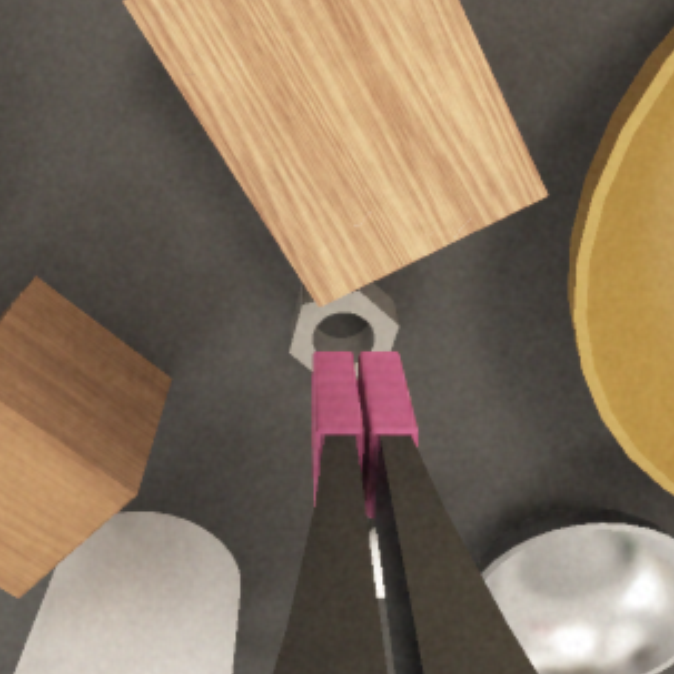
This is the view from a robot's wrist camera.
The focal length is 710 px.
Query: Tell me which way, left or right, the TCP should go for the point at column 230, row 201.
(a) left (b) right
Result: a
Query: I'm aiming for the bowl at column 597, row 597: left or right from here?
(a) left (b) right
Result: b
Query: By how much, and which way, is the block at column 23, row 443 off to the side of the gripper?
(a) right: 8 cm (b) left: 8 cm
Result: b
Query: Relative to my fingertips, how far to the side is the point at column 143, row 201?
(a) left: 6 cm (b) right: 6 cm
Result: a
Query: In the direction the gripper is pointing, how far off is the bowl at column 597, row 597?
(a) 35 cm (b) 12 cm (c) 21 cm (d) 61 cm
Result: b
